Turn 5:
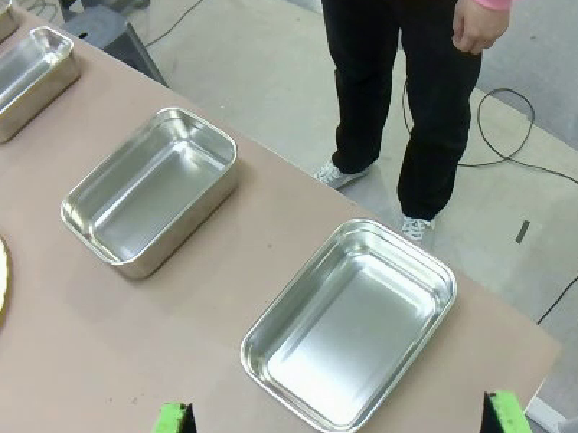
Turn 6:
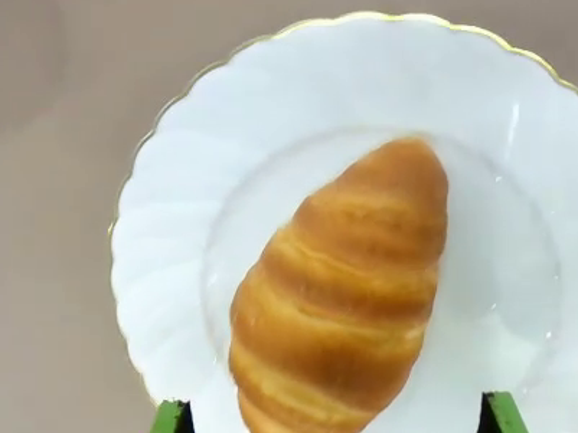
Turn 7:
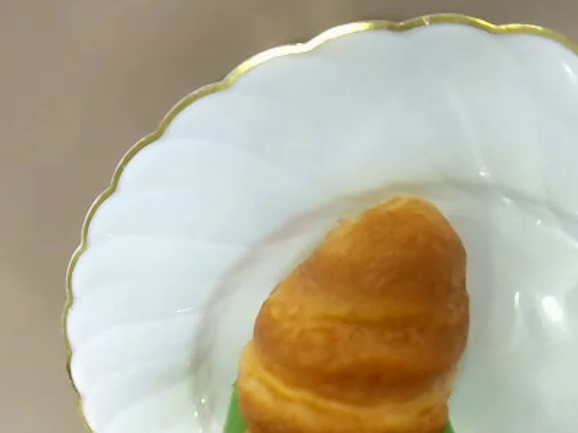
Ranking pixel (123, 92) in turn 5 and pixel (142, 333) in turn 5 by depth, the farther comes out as pixel (123, 92) in turn 5.
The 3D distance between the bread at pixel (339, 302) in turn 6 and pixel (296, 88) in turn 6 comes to 7 cm.
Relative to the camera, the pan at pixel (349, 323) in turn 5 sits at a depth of 49 cm.
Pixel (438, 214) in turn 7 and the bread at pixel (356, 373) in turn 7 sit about 4 cm from each other.
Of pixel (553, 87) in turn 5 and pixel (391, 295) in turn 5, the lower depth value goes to pixel (391, 295) in turn 5.
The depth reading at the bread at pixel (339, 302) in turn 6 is 16 cm.
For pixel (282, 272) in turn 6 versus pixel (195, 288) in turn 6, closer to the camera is pixel (282, 272) in turn 6.
